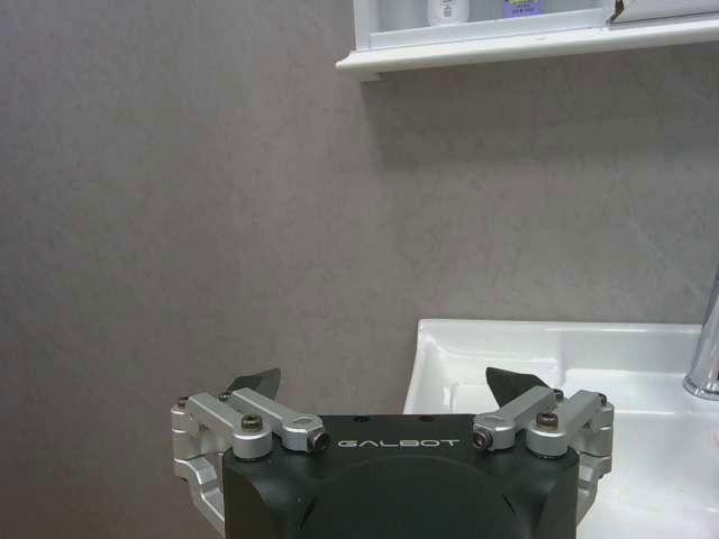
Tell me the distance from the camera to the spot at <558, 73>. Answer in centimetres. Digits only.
57.2

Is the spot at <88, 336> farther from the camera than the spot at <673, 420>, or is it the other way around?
spot at <88, 336>

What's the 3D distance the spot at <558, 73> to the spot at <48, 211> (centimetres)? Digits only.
89.0

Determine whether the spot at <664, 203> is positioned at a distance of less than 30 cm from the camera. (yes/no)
no

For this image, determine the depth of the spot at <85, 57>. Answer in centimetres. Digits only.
70.5

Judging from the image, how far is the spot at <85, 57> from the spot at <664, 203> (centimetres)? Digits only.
90.5

